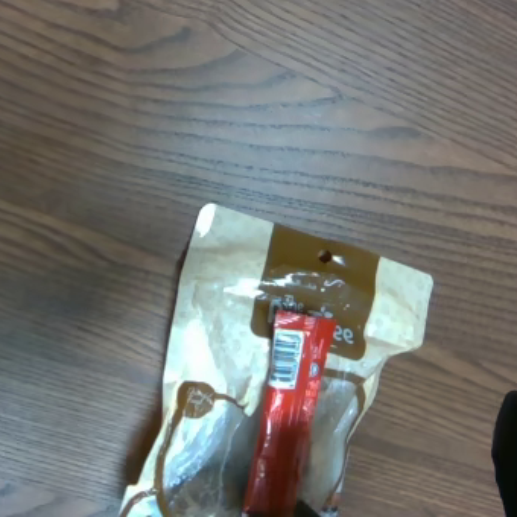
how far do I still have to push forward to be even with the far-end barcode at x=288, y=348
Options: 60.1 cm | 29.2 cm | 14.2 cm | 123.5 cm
14.2 cm
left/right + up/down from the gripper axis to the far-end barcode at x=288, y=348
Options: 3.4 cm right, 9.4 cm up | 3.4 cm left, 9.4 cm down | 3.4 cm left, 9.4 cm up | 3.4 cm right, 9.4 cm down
3.4 cm right, 9.4 cm down
